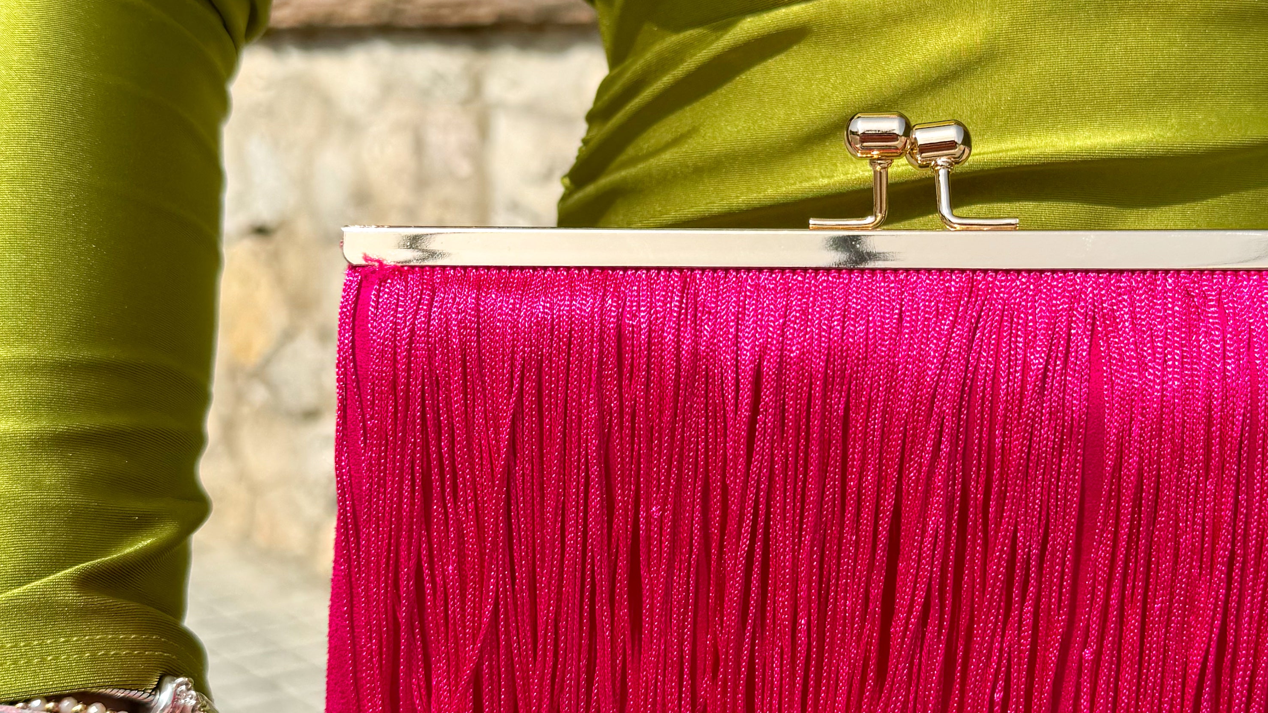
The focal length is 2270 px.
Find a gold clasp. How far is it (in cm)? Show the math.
Location: (924, 155)
Edge pixels: (847, 149), (1016, 219)
Size in pixels = sqrt((1016 - 847)^2 + (219 - 149)^2) = 183 px
Real size ≈ 3.6 cm
Distance from the camera = focal length * real size / size in pixels = 2270 * 3.6 / 183 = 44.7 cm
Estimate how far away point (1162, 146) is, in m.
0.48
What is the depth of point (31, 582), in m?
0.46
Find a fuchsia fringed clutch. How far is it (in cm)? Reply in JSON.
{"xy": [935, 614], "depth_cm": 45.7}
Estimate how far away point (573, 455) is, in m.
0.45
